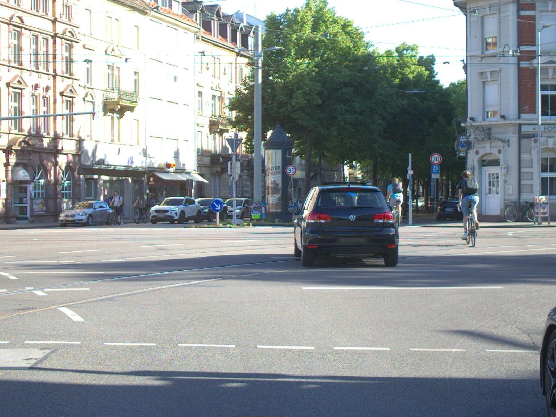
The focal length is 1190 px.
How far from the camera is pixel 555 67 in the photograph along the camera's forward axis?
5773 cm

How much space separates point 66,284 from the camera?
17.3 m

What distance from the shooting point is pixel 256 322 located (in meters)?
12.9

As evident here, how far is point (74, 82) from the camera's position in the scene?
244ft

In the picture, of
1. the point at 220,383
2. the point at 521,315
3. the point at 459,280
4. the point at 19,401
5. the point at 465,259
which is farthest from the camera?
the point at 465,259

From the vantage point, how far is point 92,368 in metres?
9.48

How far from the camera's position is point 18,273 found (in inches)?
766

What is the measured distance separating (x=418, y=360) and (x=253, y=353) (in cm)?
145

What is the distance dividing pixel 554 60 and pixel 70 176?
3109 cm

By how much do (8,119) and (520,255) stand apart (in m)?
47.3

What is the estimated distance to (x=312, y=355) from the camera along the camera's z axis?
10562 millimetres

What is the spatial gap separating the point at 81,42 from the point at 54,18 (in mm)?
3653

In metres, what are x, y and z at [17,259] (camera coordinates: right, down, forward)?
(-5.14, 1.01, 23.44)

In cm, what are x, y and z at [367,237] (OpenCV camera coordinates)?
(153, 49, 2031)

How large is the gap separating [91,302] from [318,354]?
489 cm

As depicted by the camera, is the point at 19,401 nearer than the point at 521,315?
Yes

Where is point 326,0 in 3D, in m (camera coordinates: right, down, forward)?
(2.88, -12.24, 70.68)

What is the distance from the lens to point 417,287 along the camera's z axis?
17338 millimetres

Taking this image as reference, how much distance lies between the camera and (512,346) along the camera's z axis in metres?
11.4

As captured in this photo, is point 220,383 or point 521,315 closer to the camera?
point 220,383

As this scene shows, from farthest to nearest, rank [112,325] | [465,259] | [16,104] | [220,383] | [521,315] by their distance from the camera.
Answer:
[16,104] → [465,259] → [521,315] → [112,325] → [220,383]

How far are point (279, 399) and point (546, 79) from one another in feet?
169

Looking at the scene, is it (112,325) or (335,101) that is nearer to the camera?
(112,325)
